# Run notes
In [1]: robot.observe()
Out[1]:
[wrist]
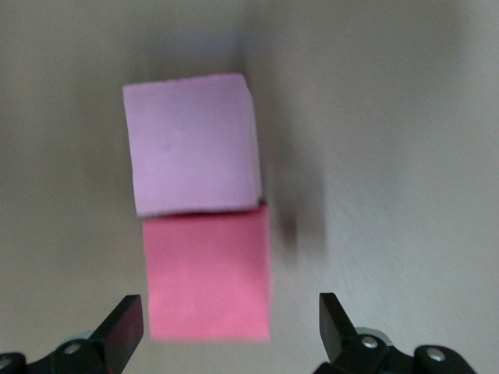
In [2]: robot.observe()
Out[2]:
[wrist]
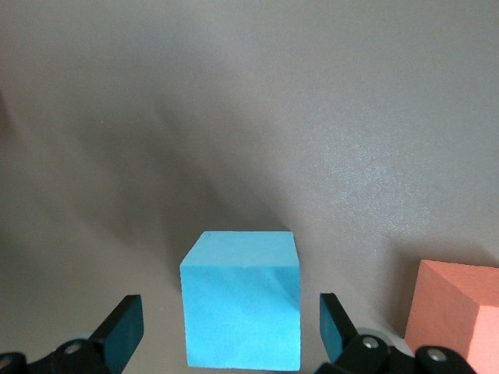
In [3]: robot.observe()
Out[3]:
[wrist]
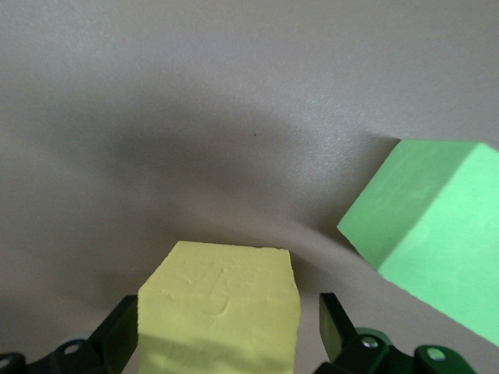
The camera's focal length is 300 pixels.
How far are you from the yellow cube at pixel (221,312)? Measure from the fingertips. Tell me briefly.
5.3 centimetres away.

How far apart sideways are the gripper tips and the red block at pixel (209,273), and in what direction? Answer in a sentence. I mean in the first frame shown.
It comes to 0.9 centimetres to the left.

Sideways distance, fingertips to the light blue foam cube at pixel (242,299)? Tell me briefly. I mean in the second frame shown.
Approximately 0.6 centimetres to the right.

